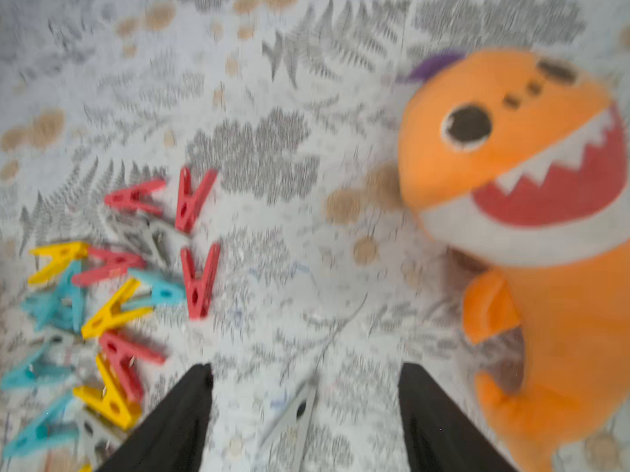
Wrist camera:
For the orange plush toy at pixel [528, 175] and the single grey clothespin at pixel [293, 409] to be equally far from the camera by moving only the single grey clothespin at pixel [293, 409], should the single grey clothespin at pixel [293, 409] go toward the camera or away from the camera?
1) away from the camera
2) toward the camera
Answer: 2) toward the camera
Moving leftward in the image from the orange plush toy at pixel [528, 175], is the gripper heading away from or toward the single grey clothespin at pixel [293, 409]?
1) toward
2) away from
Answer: 1) toward
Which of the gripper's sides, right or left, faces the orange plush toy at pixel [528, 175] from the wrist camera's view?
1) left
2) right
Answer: 2) right
